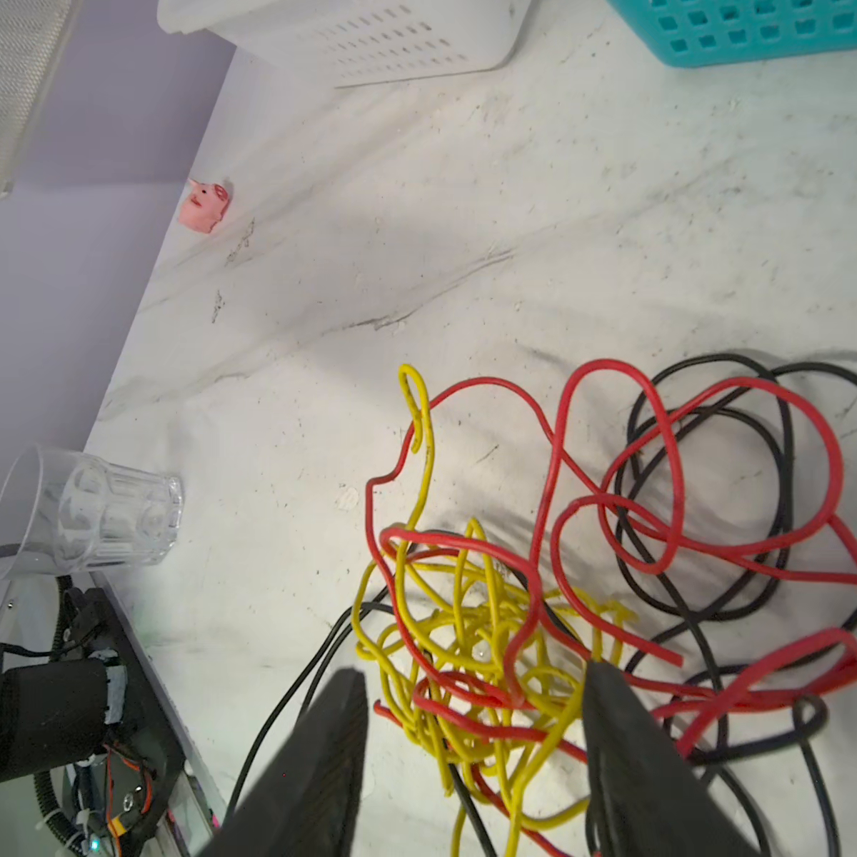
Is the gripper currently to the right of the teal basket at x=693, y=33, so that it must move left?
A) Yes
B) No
B) No
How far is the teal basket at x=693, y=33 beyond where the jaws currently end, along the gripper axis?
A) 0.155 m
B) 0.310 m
A) 0.155 m
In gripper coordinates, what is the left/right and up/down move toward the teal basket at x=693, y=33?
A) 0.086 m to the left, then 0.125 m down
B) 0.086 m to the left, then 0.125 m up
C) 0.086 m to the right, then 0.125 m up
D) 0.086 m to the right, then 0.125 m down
C) 0.086 m to the right, then 0.125 m up
